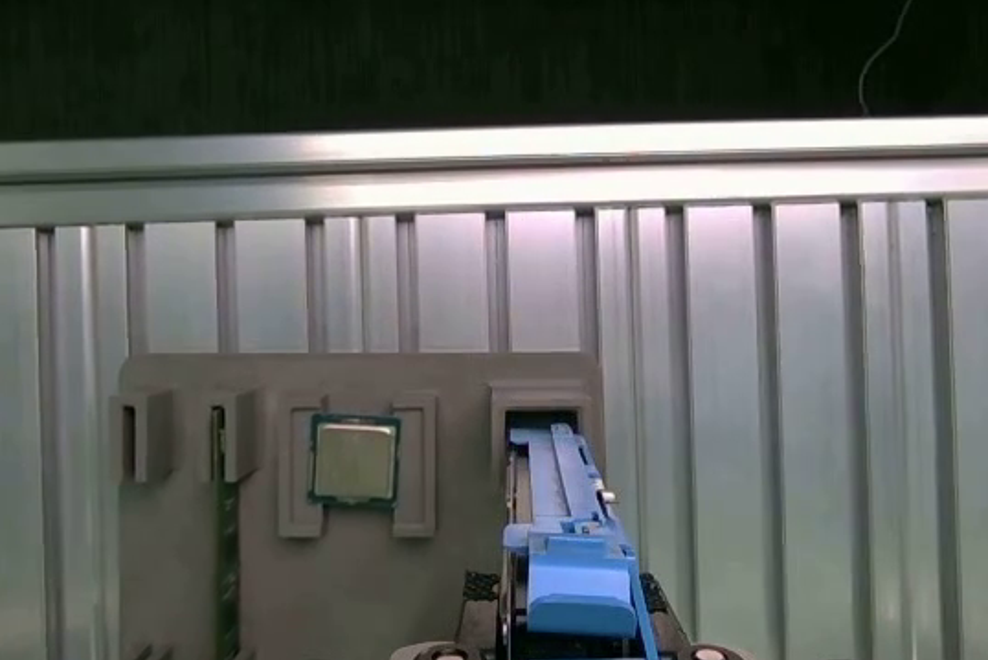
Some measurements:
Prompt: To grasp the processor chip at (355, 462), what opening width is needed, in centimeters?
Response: 3.7 centimeters.

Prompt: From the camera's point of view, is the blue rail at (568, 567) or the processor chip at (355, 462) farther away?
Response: The processor chip.

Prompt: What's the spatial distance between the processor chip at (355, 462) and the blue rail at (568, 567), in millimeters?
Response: 182 millimeters.

